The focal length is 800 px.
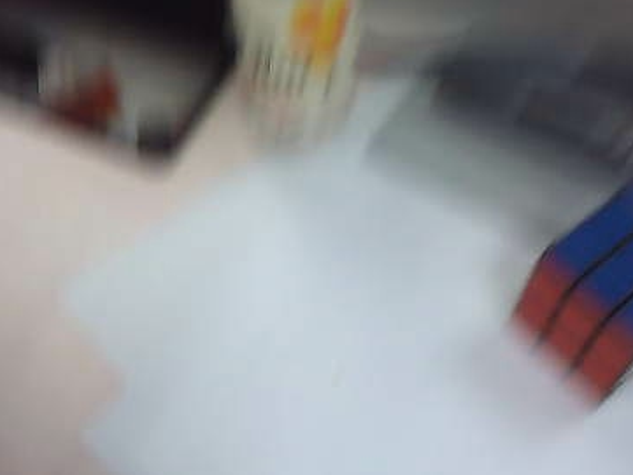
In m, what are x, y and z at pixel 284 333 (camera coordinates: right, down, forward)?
(-0.016, 0.049, 0.405)

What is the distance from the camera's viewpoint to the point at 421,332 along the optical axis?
407 mm

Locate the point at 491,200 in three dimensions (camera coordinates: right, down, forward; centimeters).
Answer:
(9.8, -2.1, 45.3)

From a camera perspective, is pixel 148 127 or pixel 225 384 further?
pixel 148 127

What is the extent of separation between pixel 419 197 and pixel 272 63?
0.113m

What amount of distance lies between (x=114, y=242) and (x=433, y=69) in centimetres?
22.1

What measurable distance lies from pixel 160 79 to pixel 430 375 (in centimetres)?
25.7

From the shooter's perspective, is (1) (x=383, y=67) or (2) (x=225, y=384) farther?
(1) (x=383, y=67)

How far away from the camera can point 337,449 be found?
371 mm

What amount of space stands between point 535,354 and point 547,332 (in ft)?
0.059

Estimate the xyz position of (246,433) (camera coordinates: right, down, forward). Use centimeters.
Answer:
(-3.3, 9.3, 37.5)

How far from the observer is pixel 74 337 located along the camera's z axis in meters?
0.402

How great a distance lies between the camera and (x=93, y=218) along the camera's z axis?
445mm

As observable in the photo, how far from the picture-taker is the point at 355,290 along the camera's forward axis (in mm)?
421

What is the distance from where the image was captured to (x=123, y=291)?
0.418 metres

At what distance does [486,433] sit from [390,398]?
0.047 m

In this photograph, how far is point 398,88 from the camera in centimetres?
50.2

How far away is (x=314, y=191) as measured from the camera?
1.500 feet

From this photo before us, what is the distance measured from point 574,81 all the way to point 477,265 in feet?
0.362

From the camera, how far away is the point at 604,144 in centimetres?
43.8

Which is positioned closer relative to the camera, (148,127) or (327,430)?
(327,430)
